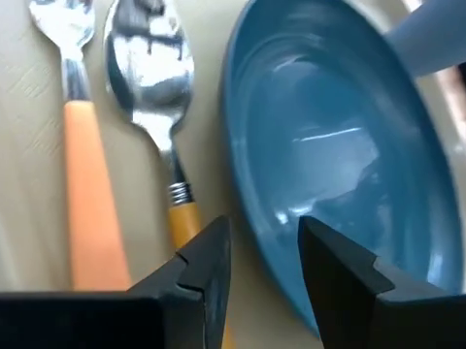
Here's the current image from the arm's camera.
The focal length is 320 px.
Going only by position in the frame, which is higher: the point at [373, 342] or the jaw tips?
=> the jaw tips
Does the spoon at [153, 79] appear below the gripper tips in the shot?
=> no
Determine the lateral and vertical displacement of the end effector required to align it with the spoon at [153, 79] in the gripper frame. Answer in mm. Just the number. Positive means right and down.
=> (-53, -48)
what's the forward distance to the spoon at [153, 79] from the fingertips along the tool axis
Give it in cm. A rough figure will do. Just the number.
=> 6
